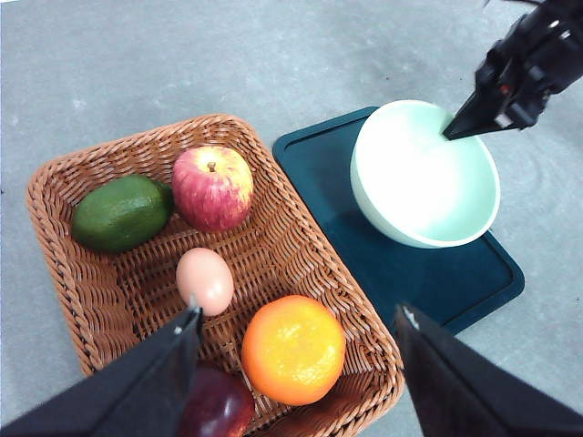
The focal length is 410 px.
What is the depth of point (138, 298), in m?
0.352
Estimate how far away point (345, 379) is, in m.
0.329
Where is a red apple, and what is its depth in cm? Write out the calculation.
Location: (211, 188)
Edge pixels: (212, 146), (212, 231)
Span in pixels = 231 - 146 = 85 px
Actual span ≈ 7.6 cm
Depth = focal length * actual span / span in pixels = 410 * 7.6 / 85 = 36.7 cm
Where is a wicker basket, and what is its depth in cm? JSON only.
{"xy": [74, 291], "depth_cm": 29.6}
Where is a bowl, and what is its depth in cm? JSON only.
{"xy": [424, 177], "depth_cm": 43.7}
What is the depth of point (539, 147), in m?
0.534
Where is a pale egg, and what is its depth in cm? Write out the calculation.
Location: (205, 281)
Edge pixels: (178, 264), (232, 297)
Span in pixels = sqrt((232 - 178)^2 + (297 - 264)^2) = 63 px
Actual span ≈ 5.2 cm
Depth = focal length * actual span / span in pixels = 410 * 5.2 / 63 = 33.8 cm
